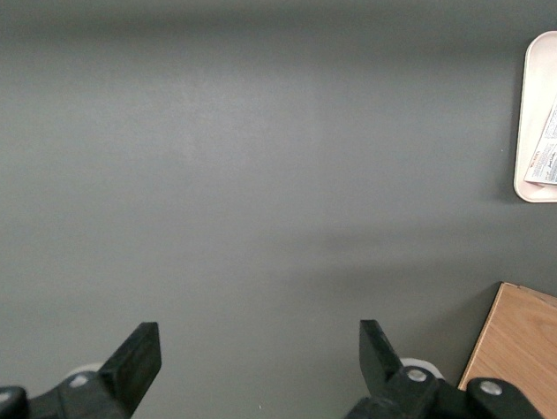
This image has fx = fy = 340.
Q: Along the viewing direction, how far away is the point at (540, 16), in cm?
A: 52.2 cm.
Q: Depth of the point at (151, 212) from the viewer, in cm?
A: 57.6 cm.
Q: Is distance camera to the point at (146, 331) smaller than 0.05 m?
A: No.
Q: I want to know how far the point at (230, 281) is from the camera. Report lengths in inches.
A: 23.4 in.
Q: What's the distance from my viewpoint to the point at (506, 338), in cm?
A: 53.8 cm.
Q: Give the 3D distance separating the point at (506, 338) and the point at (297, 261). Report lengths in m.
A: 0.356 m.
